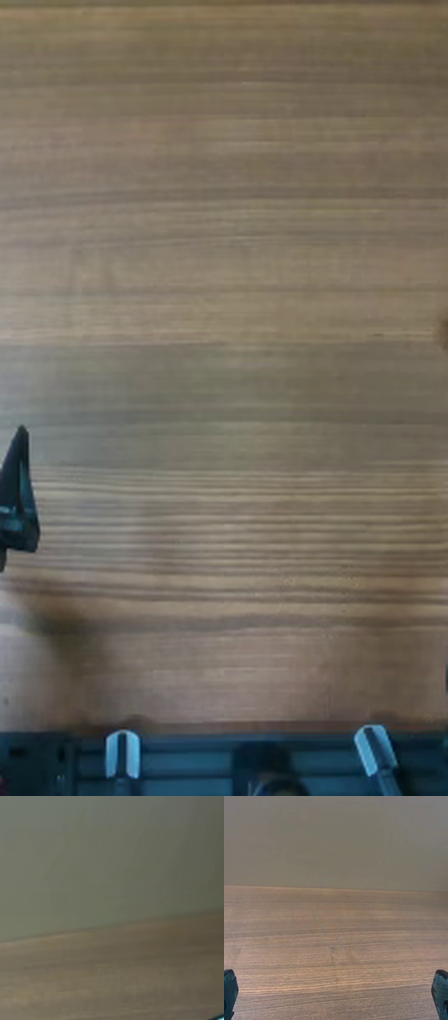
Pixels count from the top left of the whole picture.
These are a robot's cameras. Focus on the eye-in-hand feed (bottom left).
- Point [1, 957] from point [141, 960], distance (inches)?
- 7.8 in
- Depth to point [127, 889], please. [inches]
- 24.2 in
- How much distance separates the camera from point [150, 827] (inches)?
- 23.1 in
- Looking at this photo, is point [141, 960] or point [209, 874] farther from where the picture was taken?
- point [209, 874]
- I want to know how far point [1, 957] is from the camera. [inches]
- 22.7 in
